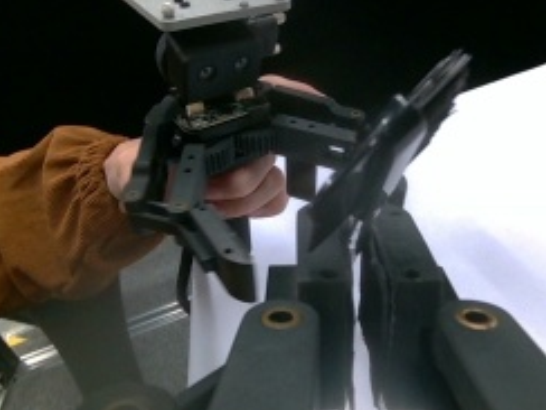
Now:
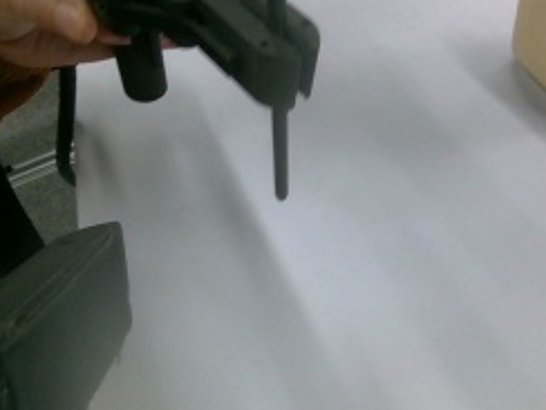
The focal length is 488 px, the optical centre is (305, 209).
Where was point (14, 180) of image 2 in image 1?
[131, 330]
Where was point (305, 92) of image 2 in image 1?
moved
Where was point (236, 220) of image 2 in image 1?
hidden
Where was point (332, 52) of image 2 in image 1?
[429, 220]
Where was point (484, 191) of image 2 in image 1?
out of view
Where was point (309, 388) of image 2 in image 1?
out of view
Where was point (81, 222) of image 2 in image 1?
[189, 375]
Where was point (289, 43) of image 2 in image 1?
moved
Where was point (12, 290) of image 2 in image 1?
on the gripper
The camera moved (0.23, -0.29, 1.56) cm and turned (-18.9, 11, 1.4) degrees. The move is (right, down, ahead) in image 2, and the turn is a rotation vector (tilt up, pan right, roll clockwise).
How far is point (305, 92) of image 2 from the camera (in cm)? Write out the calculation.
Match in image 1: it moved, so can't triangulate
Depth ≈ 16.0 cm
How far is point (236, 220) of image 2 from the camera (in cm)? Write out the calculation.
Match in image 1: hidden, so can't triangulate
Depth ≈ 28.2 cm
